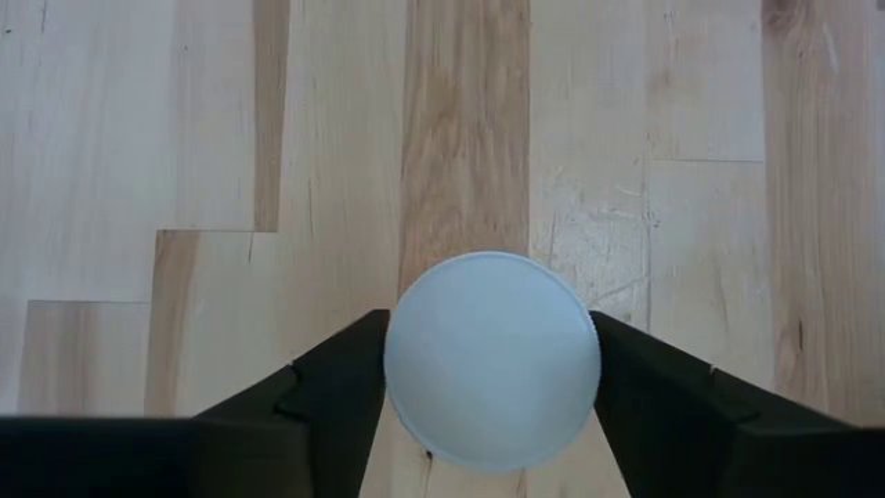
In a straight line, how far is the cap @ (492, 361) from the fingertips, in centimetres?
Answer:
2
